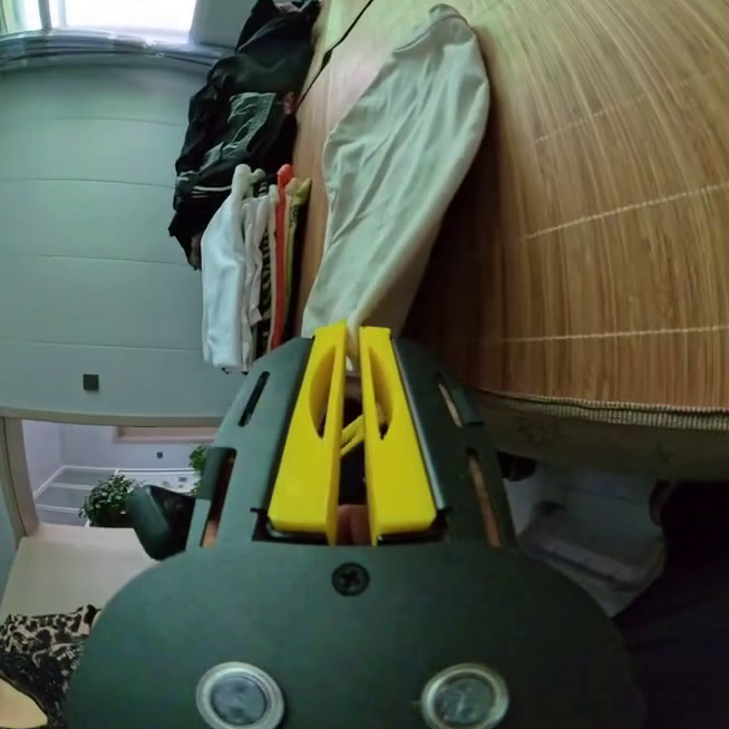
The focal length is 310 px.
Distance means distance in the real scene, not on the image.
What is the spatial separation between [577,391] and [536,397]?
29 mm

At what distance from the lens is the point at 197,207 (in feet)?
3.175

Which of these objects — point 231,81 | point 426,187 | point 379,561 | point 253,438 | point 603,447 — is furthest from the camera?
point 231,81

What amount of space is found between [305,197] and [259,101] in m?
0.487

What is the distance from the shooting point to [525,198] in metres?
0.187

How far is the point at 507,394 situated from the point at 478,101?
25.0cm

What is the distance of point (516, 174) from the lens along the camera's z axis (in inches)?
7.53

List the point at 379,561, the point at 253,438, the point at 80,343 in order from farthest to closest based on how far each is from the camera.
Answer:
1. the point at 80,343
2. the point at 253,438
3. the point at 379,561

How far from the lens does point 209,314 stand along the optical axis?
700 mm

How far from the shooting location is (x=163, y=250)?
5.851ft

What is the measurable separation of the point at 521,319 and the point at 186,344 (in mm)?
2177

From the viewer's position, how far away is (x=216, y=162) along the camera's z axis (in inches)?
30.89

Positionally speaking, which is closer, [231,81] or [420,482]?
[420,482]

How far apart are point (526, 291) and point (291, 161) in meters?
0.826

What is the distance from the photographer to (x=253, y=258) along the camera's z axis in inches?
21.70

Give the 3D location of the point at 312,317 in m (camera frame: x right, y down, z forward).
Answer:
(-0.077, -0.070, 0.449)

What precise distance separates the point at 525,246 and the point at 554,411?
0.372 ft

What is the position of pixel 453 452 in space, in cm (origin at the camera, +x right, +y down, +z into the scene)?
(2.2, 2.2, 7.4)

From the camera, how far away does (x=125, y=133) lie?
1.483 meters

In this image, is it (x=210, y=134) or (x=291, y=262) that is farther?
(x=210, y=134)

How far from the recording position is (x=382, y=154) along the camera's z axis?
1.084 ft

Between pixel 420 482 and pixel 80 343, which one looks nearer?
pixel 420 482

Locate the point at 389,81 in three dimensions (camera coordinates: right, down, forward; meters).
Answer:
(0.035, -0.365, 0.300)
